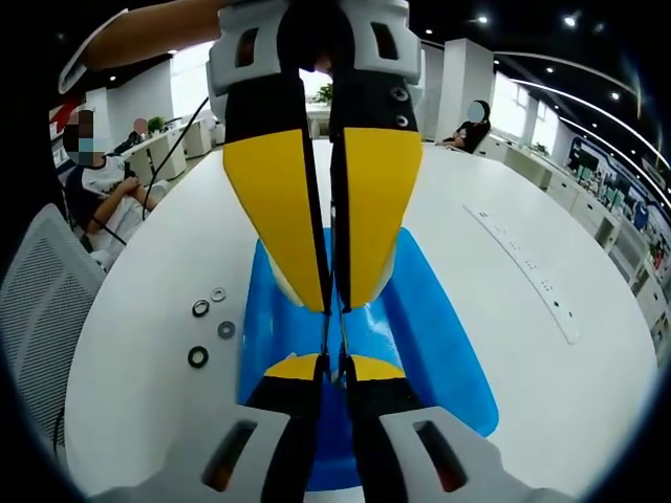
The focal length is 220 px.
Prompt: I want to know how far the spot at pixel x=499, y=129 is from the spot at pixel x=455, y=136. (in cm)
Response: ~295.7 cm.

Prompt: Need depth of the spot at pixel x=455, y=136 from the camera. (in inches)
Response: ~70.0 in.

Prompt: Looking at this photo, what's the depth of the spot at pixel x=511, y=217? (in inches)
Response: ~13.0 in.

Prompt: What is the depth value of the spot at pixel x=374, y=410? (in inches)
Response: ~2.4 in.

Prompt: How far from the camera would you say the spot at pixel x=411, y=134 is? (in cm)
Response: ~5.0 cm.

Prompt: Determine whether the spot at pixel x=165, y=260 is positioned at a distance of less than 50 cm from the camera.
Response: Yep.

